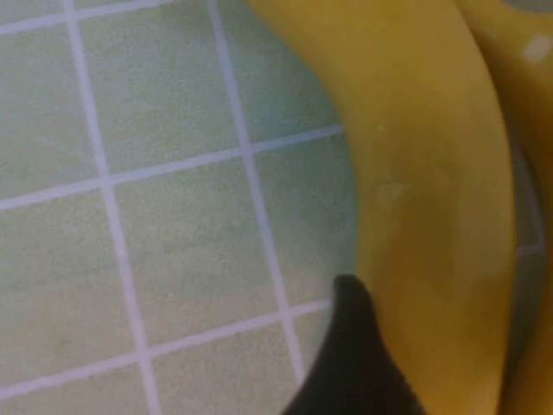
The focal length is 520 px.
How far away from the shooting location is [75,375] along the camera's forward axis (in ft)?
0.52

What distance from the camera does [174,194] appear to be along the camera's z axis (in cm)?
16.5

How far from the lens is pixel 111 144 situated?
0.542 ft

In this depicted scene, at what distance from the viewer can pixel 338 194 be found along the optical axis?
0.553ft

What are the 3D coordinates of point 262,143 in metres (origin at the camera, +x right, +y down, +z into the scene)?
(-0.004, -0.024, 0.169)

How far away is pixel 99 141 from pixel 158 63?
0.03m

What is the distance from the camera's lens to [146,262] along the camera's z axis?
0.533 ft

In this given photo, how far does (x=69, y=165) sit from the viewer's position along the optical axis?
164 millimetres

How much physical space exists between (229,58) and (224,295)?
76mm

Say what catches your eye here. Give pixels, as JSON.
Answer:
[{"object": "banana", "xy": [432, 173]}]

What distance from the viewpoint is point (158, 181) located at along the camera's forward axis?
165mm

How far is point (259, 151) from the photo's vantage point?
0.552ft

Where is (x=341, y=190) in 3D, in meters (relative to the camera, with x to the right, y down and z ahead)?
(0.022, -0.009, 0.169)

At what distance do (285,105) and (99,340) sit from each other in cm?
9.3
